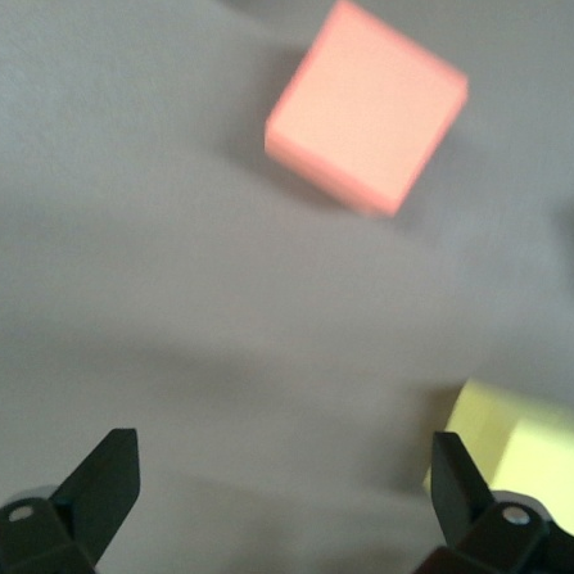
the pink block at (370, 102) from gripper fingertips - 0.14 metres
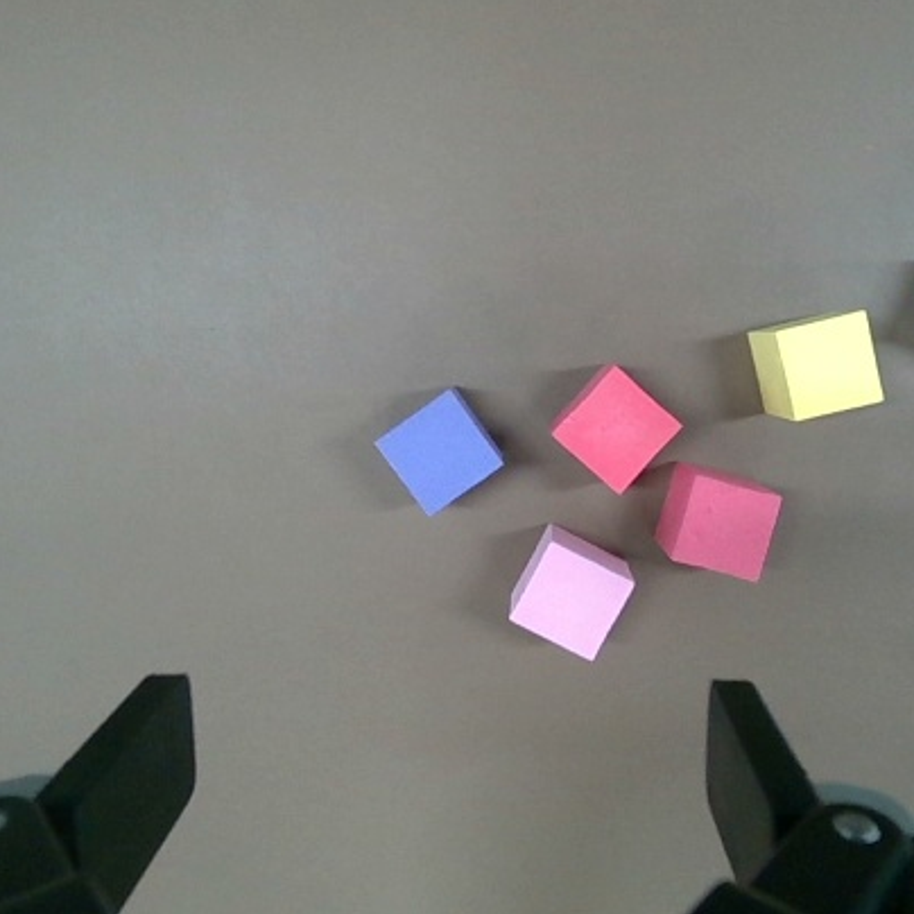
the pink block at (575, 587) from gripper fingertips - 0.42 metres
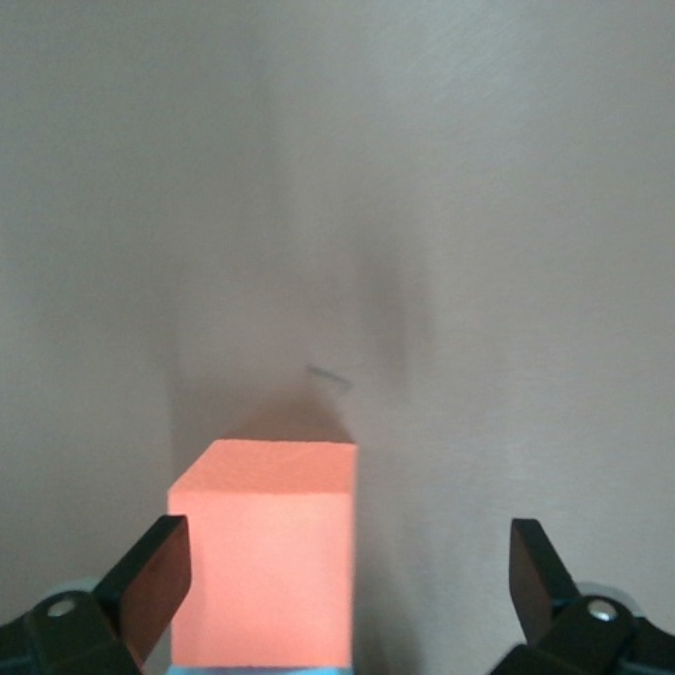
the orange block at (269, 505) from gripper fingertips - 0.03 metres
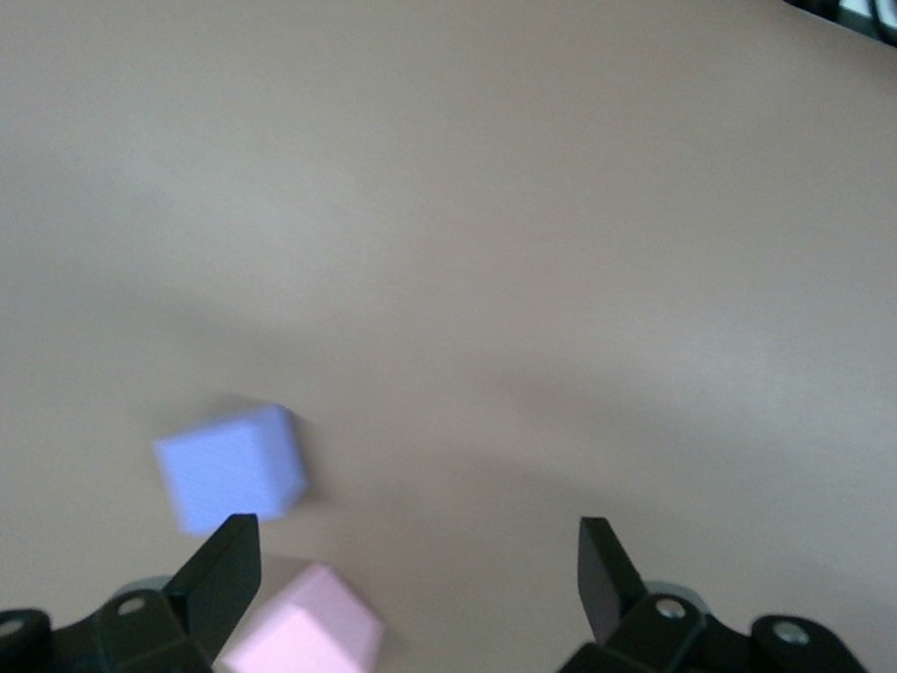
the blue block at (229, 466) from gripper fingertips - 0.21 metres
